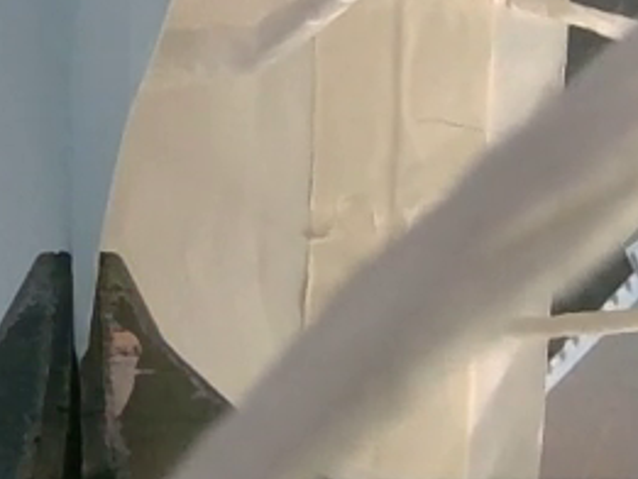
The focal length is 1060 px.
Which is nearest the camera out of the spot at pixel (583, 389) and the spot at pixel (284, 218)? spot at pixel (284, 218)
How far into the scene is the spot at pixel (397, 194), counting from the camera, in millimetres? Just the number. 258
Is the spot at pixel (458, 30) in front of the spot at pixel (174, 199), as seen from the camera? Yes.
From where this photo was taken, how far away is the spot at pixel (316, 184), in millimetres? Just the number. 269
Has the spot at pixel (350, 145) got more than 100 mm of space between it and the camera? Yes.
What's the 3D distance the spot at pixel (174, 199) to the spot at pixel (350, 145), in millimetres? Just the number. 49
